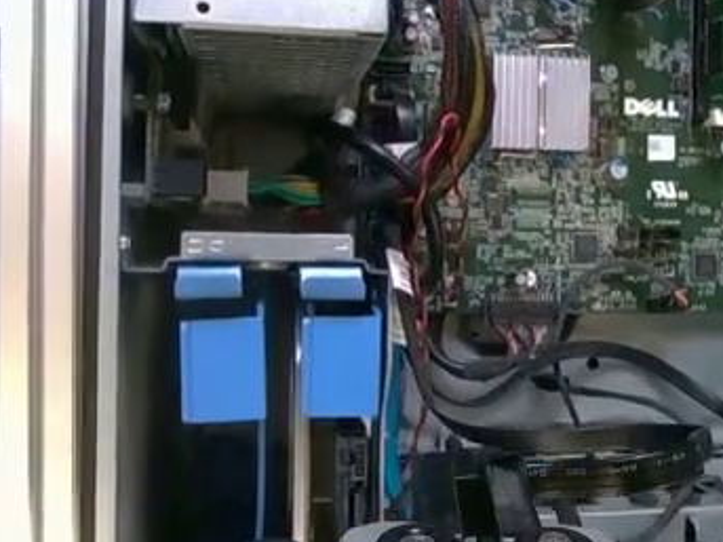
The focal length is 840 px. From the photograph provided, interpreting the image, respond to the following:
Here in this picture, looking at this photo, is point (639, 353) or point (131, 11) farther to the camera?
point (639, 353)

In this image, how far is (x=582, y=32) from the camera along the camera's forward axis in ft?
1.182

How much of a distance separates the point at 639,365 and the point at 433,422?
0.099 m

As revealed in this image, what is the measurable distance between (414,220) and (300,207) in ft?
0.153

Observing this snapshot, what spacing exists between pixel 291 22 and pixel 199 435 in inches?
7.55

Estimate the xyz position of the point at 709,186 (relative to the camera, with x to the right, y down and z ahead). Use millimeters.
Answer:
(159, -38, 373)

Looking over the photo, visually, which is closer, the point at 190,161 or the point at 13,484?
the point at 190,161

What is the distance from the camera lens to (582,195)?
0.364 metres

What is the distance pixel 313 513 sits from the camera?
0.222 m

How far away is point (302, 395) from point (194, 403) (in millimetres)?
27

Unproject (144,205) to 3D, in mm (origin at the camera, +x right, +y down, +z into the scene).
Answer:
(-58, -18, 227)

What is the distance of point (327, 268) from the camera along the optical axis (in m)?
0.215

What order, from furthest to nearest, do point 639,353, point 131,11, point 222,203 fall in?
point 639,353 > point 222,203 > point 131,11

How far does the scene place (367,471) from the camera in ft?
0.734

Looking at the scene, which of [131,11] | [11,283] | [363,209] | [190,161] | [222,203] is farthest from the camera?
[11,283]

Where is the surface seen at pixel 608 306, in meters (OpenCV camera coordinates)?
(0.110, 0.016, 0.369)

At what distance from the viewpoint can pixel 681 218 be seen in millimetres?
372

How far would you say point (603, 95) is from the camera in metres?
0.363

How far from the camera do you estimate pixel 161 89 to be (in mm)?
228

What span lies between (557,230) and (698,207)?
6.9 centimetres

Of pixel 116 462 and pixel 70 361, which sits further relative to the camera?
pixel 70 361

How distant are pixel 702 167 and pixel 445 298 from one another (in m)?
0.134

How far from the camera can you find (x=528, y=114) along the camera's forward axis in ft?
1.161
